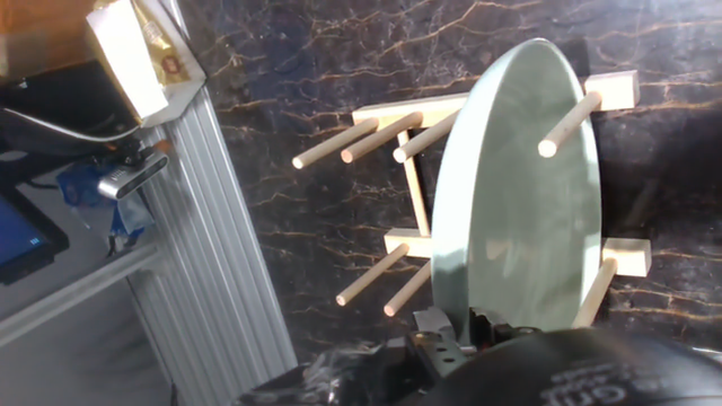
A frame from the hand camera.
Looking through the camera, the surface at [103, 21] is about 0.51 m away.
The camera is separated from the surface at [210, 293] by 0.74 m.
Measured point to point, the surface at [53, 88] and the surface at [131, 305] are 0.47 m apart.
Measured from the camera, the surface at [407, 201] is 0.45 m away.
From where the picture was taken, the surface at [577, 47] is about 0.32 m away.
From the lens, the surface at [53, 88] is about 0.58 m away.
